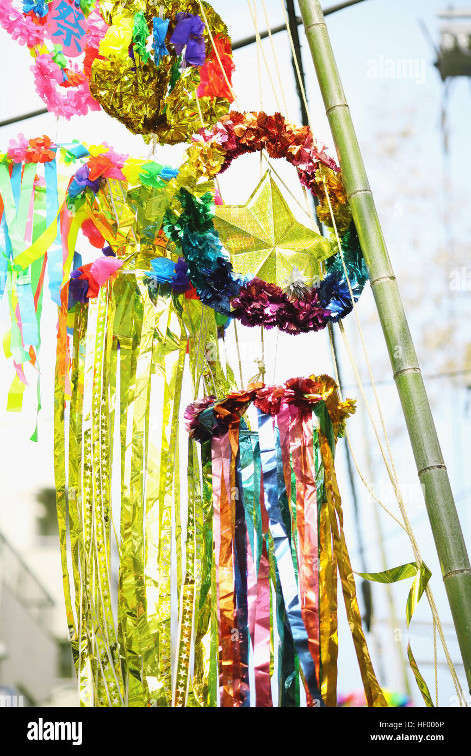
0.3 m wide hole, the tinsel ring @ 321,186 pass or not
True or false?
Answer: false
Test: the colorful streamer bundle @ 126,422 width greater than 0.3 m? True or false?
Answer: true
Before I go further, how long is the gold paper star (m)? Round it. Just the number.
Answer: 0.3
How long is the colorful streamer bundle @ 126,422 in actual size (m)? Round it. Just the number.
Answer: 1.3
